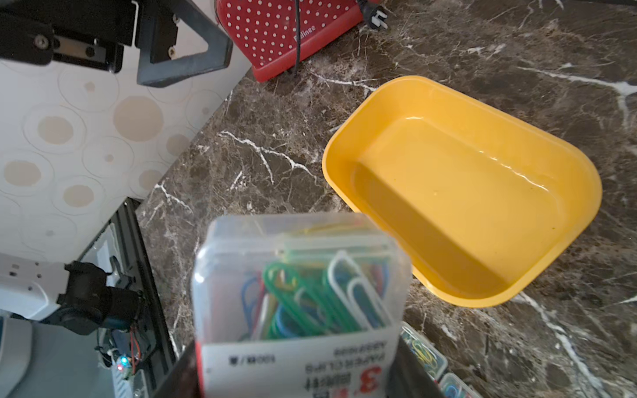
Input: Depth of the point at [375, 17] from the viewer?
Options: 19.2 inches | 11.9 inches | 7.3 inches
Output: 19.2 inches
Input: am i right that the point at [334, 232] is further from camera than the point at [29, 364]
Options: Yes | No
Output: No
Input: Estimate how far from the lens the point at [486, 321] is.
Options: 8.3 inches | 5.9 inches | 11.7 inches
Output: 11.7 inches
Input: Which one is deeper in the image, the point at [200, 163] or the point at [596, 111]?
Options: the point at [596, 111] | the point at [200, 163]
Output: the point at [200, 163]
Input: Depth to the point at [626, 373], please.
Options: 17.2 inches | 5.5 inches | 9.7 inches
Output: 9.7 inches
Input: Not the pixel distance, the real one: how far is the point at [375, 17] from the point at [626, 373]?
Options: 10.6 inches | 19.4 inches
Output: 19.4 inches
Input: Please compute the straight-line distance between the point at [486, 321] and the point at [200, 163].
Options: 45.0 inches | 91.4 inches | 22.1 inches
Output: 22.1 inches
Input: Between the point at [334, 232] and the point at [29, 364], how far is it?
Options: 37.4 inches | 19.8 inches | 70.6 inches
Output: 37.4 inches
